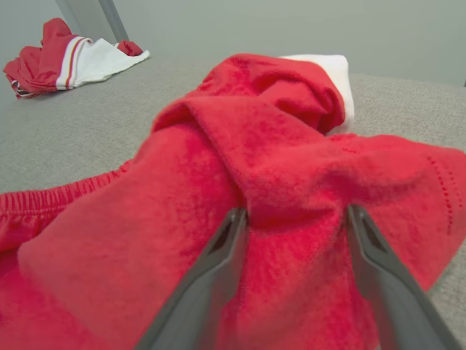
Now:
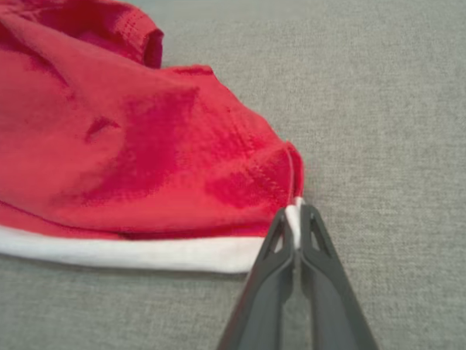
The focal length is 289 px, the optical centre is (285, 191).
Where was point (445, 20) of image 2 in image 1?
out of view
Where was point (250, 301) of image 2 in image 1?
on the gripper
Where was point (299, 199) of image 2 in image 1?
moved
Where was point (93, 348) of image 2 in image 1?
out of view
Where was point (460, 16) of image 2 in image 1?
out of view
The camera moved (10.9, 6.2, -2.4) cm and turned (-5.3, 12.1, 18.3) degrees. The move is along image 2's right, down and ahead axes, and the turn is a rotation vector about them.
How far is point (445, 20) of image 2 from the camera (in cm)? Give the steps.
In image 1: out of view, so can't triangulate
Depth ≈ 19.0 cm
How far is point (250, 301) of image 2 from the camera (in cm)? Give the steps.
In image 1: it moves with the camera, so can't triangulate
Depth ≈ 6.7 cm
